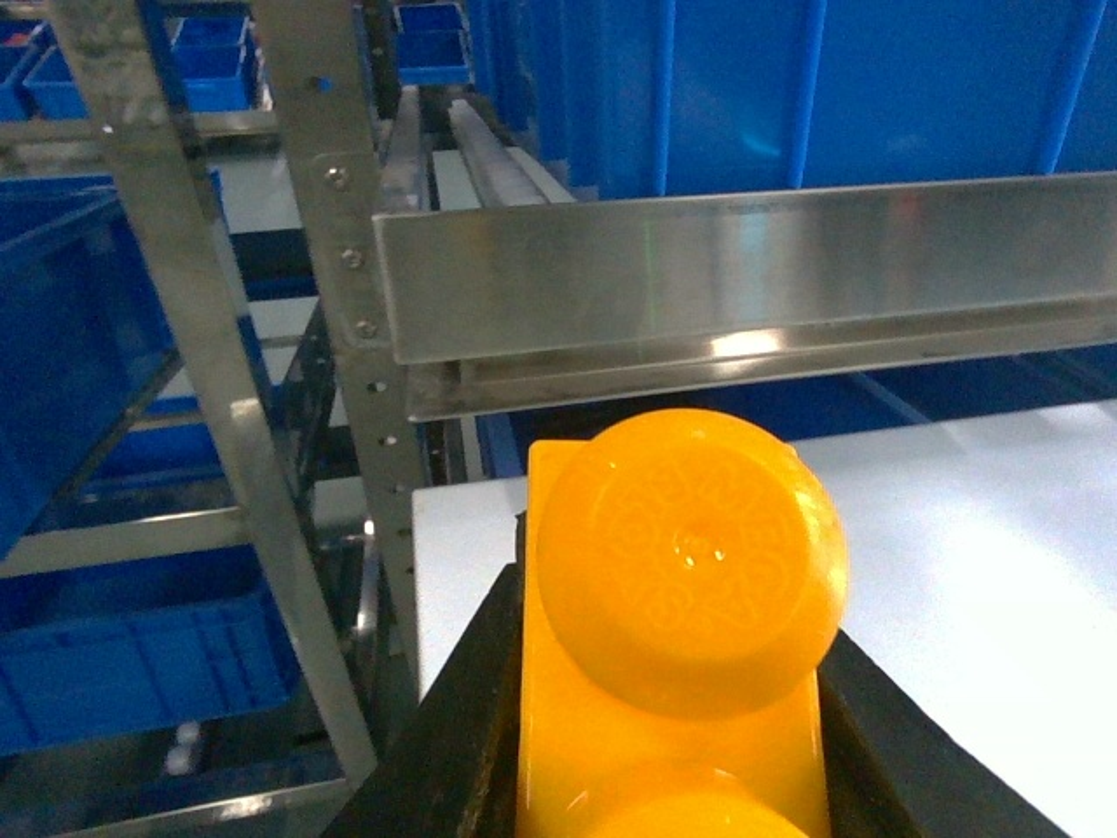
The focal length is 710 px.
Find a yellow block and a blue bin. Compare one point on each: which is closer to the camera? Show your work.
Yellow block: at (685, 597), depth ~ 6.2 cm
Blue bin: at (149, 645), depth ~ 76.0 cm
Compare the depths: 6.2 < 76.0
Closer: yellow block
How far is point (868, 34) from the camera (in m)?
0.30
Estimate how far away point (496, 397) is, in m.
0.36
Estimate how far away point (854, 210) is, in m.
0.34
